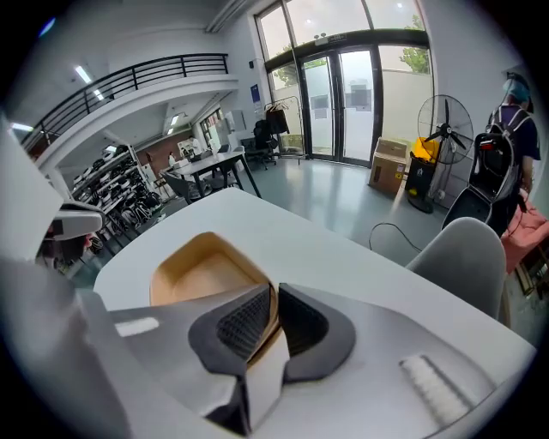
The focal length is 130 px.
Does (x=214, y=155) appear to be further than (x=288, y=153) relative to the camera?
No

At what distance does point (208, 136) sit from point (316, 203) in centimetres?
609.5

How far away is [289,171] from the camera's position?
268.9 centimetres

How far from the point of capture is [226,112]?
378.7 cm

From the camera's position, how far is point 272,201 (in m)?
1.873

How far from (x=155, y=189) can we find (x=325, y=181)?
4.580 meters

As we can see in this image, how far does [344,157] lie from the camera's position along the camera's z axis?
2575 millimetres

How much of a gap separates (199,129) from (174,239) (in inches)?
268.66

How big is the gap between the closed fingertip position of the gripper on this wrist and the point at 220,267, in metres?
0.084

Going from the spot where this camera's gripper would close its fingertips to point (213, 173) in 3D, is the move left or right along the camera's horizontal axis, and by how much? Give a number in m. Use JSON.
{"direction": "left", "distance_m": 0.834}

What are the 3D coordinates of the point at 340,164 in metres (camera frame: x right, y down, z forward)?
(1.551, -1.280, 2.679)

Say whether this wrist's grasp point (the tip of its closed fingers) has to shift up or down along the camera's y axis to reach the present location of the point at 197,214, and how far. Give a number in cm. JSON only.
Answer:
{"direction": "up", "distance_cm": 6.6}

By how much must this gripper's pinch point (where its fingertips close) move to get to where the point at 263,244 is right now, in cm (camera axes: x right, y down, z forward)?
(-1.2, -0.6, 12.7)

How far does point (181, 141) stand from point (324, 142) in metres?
5.629

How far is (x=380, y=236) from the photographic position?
1.071m

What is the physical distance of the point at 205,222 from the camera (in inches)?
12.53

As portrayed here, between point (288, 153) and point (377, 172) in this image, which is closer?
point (377, 172)

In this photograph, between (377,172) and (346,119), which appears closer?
(377,172)

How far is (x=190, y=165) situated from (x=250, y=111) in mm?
3063

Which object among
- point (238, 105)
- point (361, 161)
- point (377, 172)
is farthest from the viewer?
point (238, 105)

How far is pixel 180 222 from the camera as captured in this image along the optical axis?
0.341 m

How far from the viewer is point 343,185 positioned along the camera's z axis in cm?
191.5

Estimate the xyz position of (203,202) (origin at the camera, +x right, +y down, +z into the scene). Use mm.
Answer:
(-240, -56, 410)

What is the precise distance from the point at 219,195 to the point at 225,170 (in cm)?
99.7

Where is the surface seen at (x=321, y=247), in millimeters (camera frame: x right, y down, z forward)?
(80, 48, 209)

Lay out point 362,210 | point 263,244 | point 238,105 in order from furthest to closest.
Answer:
point 238,105 > point 362,210 > point 263,244

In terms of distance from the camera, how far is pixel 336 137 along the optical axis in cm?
242.5
